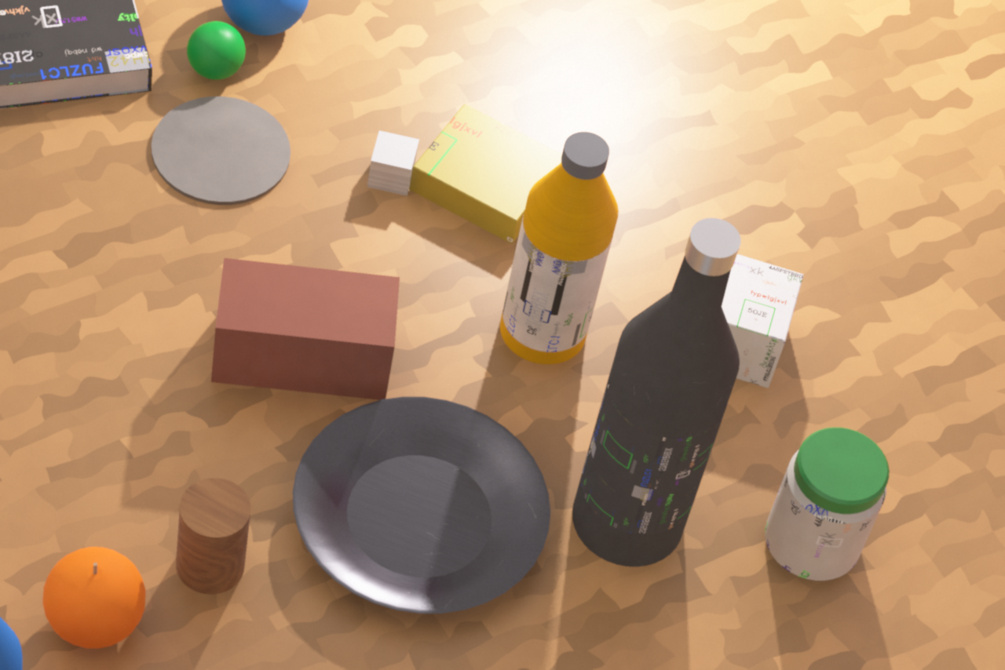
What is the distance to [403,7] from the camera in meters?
2.075

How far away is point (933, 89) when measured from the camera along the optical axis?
82.59 inches

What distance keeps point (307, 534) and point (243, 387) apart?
137mm

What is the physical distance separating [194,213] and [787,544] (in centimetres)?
48.5

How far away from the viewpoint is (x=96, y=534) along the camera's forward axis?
1.757 meters

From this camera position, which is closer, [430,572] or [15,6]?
[430,572]

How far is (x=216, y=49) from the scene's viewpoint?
6.472 feet

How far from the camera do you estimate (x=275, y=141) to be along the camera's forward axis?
1972 millimetres

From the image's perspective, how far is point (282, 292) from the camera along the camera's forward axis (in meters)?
1.818

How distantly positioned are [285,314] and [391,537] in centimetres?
16.5

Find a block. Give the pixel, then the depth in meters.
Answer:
[305,329], 1.802 meters

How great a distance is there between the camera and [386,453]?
1818 mm

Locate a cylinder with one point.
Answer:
(213, 535)

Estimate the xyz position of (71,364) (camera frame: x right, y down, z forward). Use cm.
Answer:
(-29.2, 2.0, 183.5)

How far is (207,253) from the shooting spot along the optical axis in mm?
1907

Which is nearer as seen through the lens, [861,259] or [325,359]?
[325,359]

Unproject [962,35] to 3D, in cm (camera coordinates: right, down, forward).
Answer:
(36.3, -23.6, 213.8)

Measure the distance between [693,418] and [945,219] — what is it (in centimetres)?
43.6
